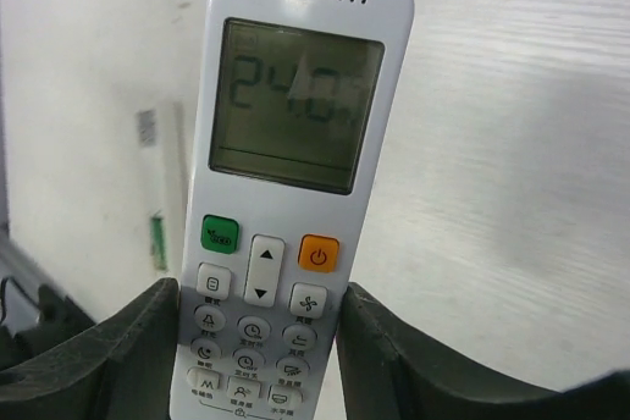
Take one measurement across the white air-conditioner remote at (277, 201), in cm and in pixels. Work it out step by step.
Physical size: about 4.4 cm
Edges: (191, 187), (364, 216)
Size in the image = sqrt((364 - 191)^2 + (216 - 187)^2) = 175 px
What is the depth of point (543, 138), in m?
0.206
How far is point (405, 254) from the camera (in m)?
0.262
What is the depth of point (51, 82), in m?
0.532
